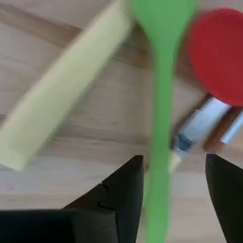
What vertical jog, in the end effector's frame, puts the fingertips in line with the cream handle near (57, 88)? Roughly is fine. Up: 4 centimetres.
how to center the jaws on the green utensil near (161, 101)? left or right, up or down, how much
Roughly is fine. Left: 1 centimetre; up: 3 centimetres.
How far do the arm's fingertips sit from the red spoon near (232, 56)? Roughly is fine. About 6 centimetres.
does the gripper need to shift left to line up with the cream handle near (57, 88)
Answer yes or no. Yes.
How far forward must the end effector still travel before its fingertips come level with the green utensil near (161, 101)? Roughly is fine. About 1 centimetre.
